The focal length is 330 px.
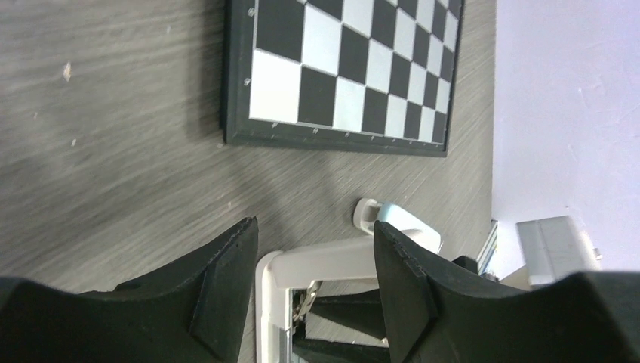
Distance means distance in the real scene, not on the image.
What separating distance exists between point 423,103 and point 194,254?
294 millimetres

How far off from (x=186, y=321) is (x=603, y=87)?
2.277 feet

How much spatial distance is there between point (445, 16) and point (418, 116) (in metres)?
0.117

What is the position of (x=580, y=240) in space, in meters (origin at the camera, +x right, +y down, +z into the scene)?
(0.115, 0.025, 0.142)

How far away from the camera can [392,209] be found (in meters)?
0.282

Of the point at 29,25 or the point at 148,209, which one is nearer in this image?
the point at 29,25

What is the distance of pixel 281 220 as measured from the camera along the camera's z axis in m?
0.232

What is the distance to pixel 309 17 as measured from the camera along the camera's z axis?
0.197m

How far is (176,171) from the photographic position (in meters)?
0.169

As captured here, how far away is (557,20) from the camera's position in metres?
0.521

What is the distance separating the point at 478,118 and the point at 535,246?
468mm

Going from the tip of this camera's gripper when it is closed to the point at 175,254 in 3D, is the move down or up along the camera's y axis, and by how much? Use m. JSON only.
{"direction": "down", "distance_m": 0.020}

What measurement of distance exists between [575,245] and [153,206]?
0.197 meters

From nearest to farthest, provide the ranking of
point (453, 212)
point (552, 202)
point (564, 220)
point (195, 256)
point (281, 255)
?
point (195, 256) < point (564, 220) < point (281, 255) < point (453, 212) < point (552, 202)

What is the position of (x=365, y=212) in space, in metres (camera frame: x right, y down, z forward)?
(0.041, 0.026, 0.293)

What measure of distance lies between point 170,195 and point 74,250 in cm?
4.6

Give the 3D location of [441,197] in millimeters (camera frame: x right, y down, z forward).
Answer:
(176, 20, 471)

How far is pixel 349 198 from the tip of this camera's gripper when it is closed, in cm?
14.6

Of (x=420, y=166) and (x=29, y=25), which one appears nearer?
(x=29, y=25)

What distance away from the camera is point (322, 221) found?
268 mm

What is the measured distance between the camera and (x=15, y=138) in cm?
12.0

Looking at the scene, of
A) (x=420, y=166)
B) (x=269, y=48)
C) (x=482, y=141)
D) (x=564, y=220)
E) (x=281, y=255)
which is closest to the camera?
(x=564, y=220)

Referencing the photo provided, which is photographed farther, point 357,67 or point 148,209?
point 357,67

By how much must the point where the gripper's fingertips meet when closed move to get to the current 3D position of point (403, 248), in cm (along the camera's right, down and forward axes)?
(2.9, 0.2, -4.8)

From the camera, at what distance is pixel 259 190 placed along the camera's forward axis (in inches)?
8.36

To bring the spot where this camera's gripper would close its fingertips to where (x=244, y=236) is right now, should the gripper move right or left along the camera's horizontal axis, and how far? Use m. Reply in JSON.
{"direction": "left", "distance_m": 0.025}

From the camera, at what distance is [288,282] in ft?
0.666
